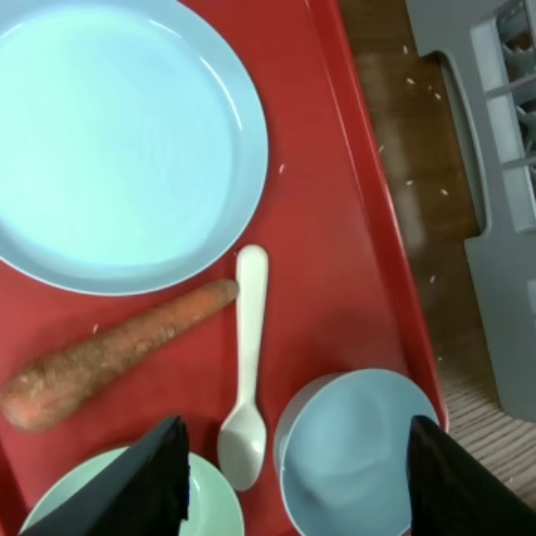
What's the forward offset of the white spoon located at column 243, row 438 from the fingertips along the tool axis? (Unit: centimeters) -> Estimated 16.7 centimeters.
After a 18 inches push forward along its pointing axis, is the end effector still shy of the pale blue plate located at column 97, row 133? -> nope
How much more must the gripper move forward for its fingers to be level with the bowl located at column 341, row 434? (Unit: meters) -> 0.184 meters from the fingertips.
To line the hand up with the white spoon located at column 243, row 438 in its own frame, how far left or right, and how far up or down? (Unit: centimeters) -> Shift 3.8 centimeters to the left and 16.9 centimeters down.
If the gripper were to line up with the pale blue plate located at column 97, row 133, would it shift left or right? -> Left, no doubt.
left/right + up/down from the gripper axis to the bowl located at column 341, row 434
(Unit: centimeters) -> The sideways and vertical offset from the gripper's axis to the bowl located at column 341, row 434 is 2.8 centimeters to the right and 18.2 centimeters down.
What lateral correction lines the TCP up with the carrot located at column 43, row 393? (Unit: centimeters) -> Approximately 13.4 centimeters to the left.
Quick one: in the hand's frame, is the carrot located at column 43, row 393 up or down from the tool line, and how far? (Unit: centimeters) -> The up/down move of the end effector in its own frame that lines it up with the carrot located at column 43, row 393 is 9.6 centimeters down.
